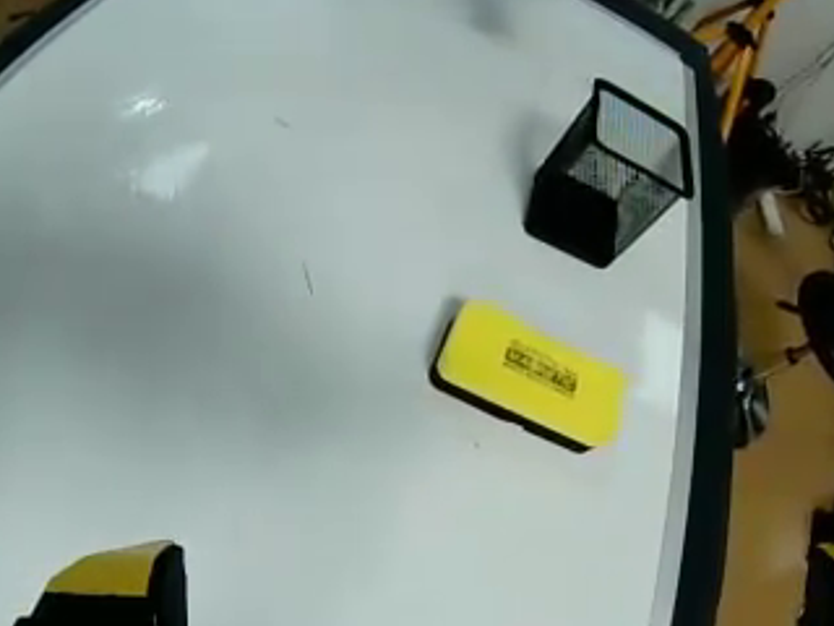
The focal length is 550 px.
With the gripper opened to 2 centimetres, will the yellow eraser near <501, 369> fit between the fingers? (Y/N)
N
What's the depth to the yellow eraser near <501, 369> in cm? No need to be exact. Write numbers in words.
thirty centimetres
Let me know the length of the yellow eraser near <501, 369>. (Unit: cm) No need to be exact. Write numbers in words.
eleven centimetres
